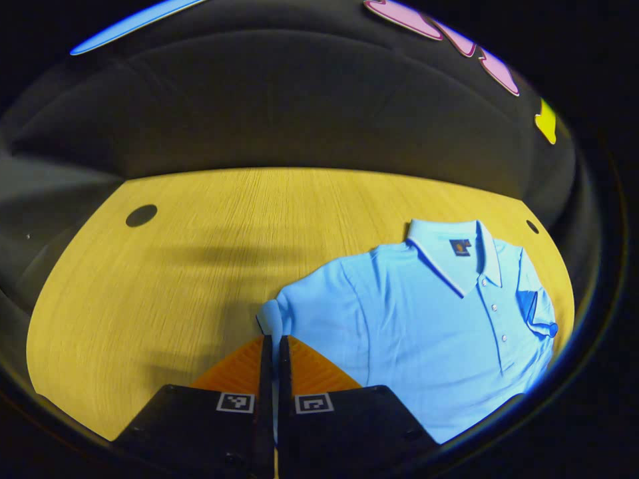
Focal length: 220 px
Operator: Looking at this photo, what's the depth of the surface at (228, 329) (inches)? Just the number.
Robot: 6.1
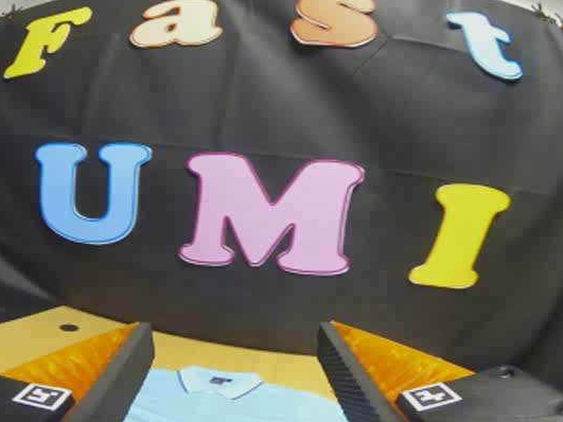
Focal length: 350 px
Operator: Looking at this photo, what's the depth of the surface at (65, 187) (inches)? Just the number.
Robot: 26.7
